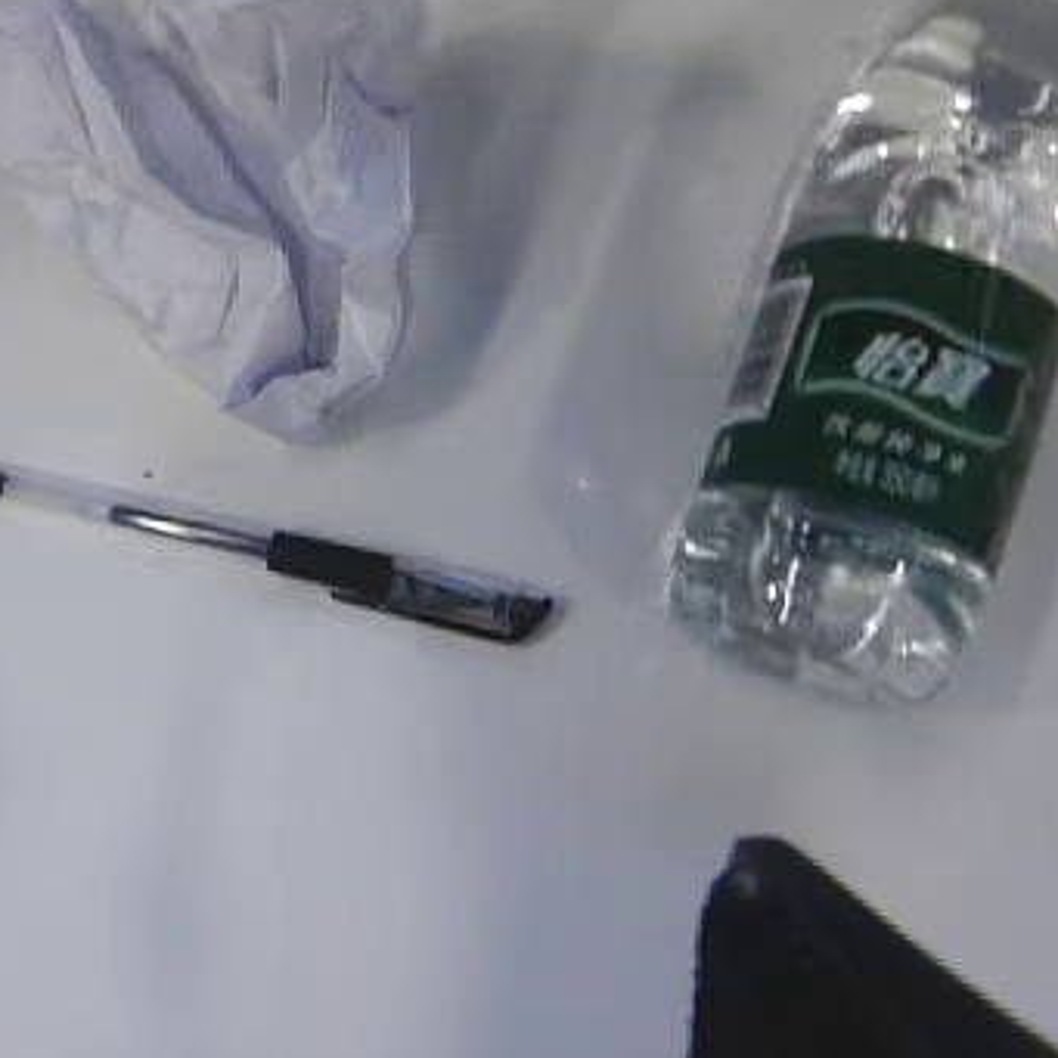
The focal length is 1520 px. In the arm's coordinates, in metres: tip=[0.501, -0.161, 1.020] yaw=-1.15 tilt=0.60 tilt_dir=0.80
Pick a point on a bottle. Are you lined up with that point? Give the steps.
Bottle: pixel (907, 380)
Where the gripper would land if lowered vertically: (536, 800)
Gap right in the image ~ 0.075 m
Gap up in the image ~ 0.080 m
Image right, in the arm's axes = (cos(yaw), sin(yaw)) = (cos(-1.15), sin(-1.15)) = (0.408, -0.913)
Image up, in the arm's axes = (-sin(yaw), cos(yaw)) = (0.913, 0.408)
Move = gap right * image right + gap up * image up = 0.075 * (0.408, -0.913) + 0.080 * (0.913, 0.408) = (0.104, -0.036) m
Goal = tip + move = (0.501, -0.161) + (0.104, -0.036) = (0.605, -0.197) m
Distance to move = sqrt(0.104**2 + (-0.036)**2) = 0.110 m
Lined up (within 0.02 m)? 0.110 >= 0.02, so no
